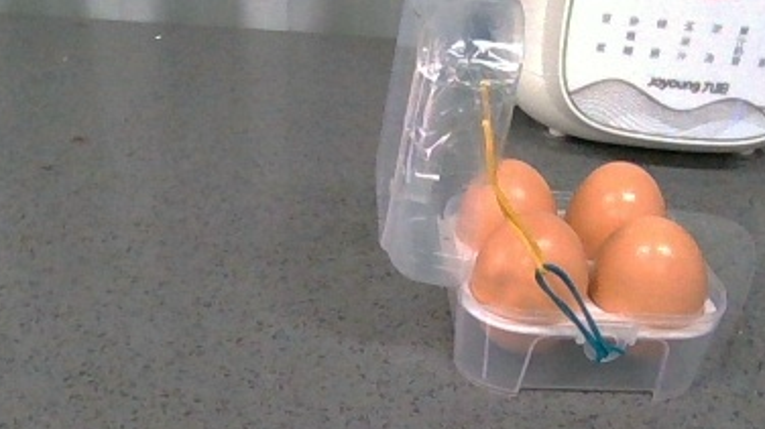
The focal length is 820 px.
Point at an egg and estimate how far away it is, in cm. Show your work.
Position in the image: (650, 269)
Opposite edges: (595, 270), (707, 270)
Size in pixels = 707 - 595 = 112 px
Actual size ≈ 3.9 cm
Depth = focal length · actual size / size in pixels = 820 · 3.9 / 112 = 28.6 cm
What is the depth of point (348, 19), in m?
0.74
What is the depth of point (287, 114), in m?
0.55
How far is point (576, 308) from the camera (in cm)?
28.3
